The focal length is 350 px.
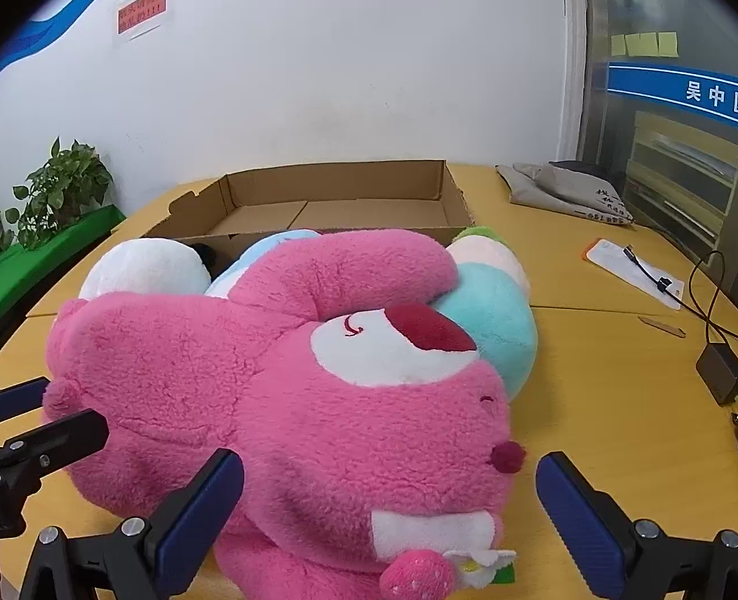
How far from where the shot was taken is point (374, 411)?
12.7 centimetres

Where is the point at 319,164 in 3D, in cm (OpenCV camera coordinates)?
(-9.4, -26.0, 63.4)

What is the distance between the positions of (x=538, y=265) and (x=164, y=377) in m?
0.473

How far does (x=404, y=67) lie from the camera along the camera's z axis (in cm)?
87.5

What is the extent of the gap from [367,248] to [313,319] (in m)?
0.048

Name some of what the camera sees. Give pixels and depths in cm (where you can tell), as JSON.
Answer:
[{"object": "charger", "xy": [722, 373]}, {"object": "teal plush", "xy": [490, 319], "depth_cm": 20.0}, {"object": "grey cloth bag", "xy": [569, 187], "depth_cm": 68.9}]

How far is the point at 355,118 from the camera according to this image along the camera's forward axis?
97.9 cm

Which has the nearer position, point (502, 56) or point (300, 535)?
point (300, 535)

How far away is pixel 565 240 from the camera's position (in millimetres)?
539

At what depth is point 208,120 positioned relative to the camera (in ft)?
3.222

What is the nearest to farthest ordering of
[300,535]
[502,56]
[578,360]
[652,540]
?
[652,540] < [300,535] < [578,360] < [502,56]

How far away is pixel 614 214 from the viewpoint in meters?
0.628

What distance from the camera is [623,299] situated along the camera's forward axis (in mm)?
388

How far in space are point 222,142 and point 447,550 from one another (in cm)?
123.6

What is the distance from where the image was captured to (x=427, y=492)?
0.109m

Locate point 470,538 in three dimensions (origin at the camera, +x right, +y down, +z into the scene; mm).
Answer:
(37, 86, 104)

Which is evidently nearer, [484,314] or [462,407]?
[462,407]

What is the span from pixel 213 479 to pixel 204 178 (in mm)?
1251
